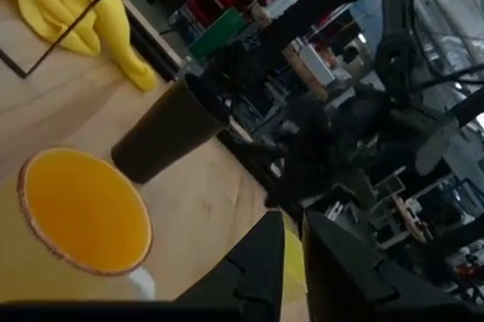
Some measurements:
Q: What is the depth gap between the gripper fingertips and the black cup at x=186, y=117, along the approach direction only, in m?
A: Approx. 0.290 m.
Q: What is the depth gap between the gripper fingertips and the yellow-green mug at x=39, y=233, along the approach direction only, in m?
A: Approx. 0.053 m.
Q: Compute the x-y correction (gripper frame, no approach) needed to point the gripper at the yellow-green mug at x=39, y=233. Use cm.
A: 11.4 cm left / 3.4 cm down.
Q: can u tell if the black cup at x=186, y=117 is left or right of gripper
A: Left.
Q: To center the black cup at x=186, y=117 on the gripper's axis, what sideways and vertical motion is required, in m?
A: 0.091 m left / 0.032 m down.
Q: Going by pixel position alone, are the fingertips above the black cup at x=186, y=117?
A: No.
